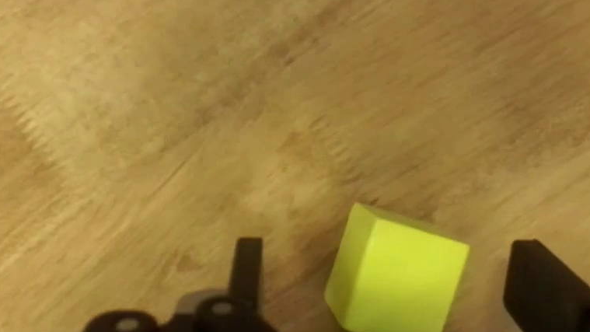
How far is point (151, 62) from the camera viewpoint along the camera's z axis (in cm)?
19.0

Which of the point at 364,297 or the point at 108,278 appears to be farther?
the point at 108,278

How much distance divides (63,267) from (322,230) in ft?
0.300

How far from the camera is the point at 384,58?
0.606 ft

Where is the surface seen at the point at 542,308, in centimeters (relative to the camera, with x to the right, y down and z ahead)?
(6.2, 3.6, 14.3)

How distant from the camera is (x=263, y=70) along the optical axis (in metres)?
0.188

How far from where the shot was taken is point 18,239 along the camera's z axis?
7.73 inches

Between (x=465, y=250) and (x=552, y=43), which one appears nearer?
(x=465, y=250)

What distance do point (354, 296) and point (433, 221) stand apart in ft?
0.139

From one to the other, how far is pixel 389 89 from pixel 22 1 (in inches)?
4.89

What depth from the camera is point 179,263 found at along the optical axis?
19.3 centimetres

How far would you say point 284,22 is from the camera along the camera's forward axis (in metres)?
0.186

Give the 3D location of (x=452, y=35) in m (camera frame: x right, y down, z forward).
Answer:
(0.049, -0.041, 0.183)

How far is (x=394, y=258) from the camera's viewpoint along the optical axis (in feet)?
0.524

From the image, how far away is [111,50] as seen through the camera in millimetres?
190

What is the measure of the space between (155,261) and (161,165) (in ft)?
0.109

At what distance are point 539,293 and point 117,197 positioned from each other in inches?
5.25

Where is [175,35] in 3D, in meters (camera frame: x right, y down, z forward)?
(-0.039, -0.043, 0.189)

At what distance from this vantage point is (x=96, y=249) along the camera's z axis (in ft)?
0.639

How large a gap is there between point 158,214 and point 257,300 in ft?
0.253
